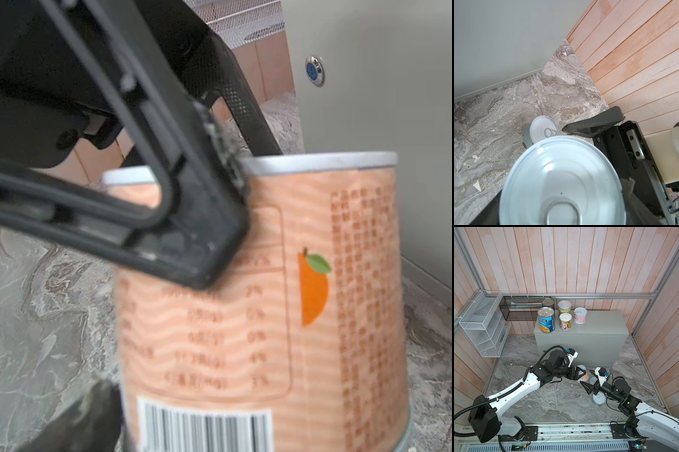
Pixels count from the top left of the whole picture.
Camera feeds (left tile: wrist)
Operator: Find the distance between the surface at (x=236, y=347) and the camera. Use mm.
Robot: Maybe 77 mm.
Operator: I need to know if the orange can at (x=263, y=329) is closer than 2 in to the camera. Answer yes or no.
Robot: No.
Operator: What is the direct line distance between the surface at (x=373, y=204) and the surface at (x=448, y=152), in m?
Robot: Roughly 0.218 m in a straight line.
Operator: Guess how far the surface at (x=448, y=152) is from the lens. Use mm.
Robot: I'd say 251 mm.
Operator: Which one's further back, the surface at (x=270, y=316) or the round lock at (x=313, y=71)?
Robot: Farther: the round lock at (x=313, y=71)
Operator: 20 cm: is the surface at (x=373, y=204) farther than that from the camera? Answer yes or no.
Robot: No.
